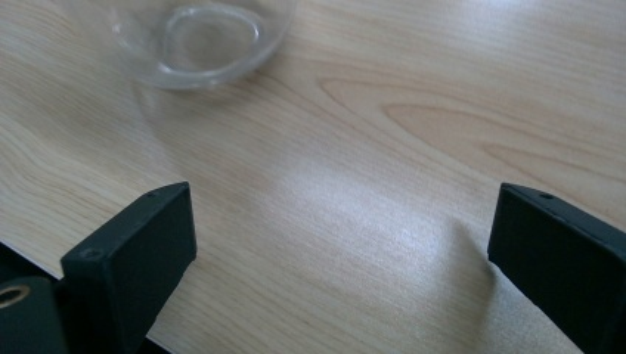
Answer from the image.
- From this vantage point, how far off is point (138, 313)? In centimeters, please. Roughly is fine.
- 6 centimetres
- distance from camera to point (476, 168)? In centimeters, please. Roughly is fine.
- 11 centimetres
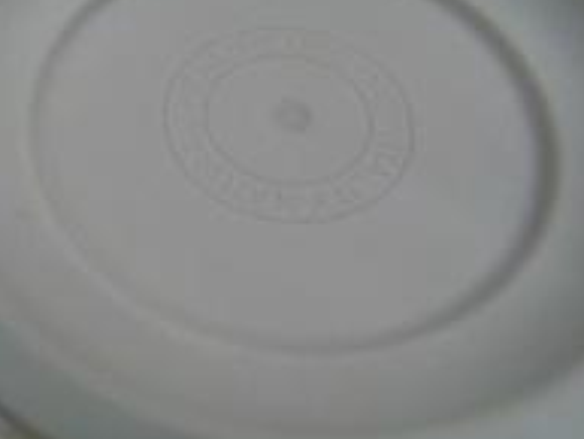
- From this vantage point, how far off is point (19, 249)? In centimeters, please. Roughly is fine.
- 6 centimetres
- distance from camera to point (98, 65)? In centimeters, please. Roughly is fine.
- 8 centimetres
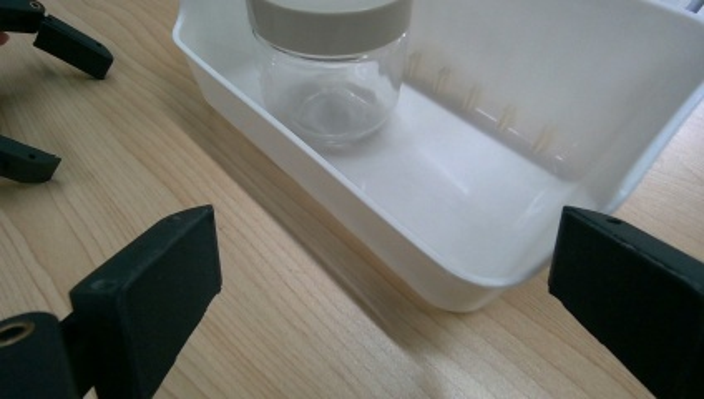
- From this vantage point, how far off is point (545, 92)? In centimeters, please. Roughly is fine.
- 20 centimetres
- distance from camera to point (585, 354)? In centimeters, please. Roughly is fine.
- 16 centimetres
